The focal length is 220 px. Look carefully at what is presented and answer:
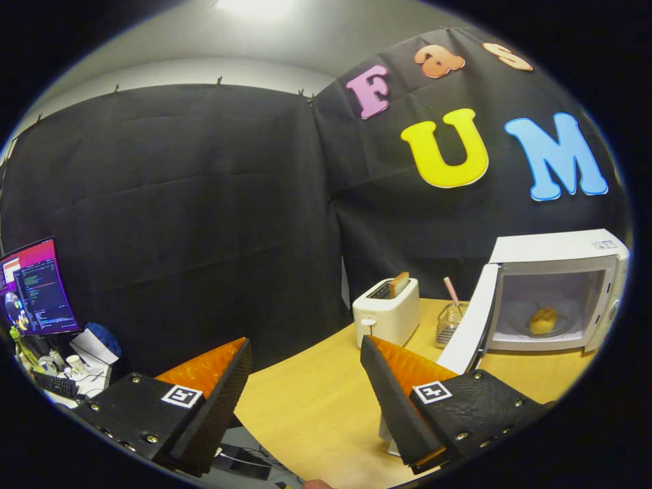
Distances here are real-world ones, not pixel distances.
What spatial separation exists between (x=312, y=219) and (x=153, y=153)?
731 millimetres

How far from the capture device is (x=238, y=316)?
0.73 meters

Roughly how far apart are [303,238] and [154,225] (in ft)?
1.91

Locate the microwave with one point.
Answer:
[551, 292]

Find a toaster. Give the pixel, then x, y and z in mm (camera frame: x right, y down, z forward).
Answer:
[386, 314], at (133, 171, 448)

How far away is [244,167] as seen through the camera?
0.78 m

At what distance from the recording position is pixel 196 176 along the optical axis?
66.1 cm

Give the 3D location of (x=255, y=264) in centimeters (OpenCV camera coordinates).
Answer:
(-25.9, 8.3, 78.3)

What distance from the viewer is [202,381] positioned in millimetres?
73

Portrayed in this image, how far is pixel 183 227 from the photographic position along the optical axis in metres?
0.63

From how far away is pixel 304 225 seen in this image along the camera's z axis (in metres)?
0.92

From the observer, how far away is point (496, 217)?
54.1 cm

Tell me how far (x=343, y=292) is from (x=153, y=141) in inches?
44.73

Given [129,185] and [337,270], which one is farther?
[337,270]

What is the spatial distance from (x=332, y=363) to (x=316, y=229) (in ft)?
2.07

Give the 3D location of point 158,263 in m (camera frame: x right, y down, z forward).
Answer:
(-0.539, 0.067, 0.570)

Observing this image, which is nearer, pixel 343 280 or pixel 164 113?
pixel 164 113

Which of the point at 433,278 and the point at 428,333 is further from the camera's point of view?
the point at 433,278

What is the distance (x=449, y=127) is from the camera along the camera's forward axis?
0.58 metres
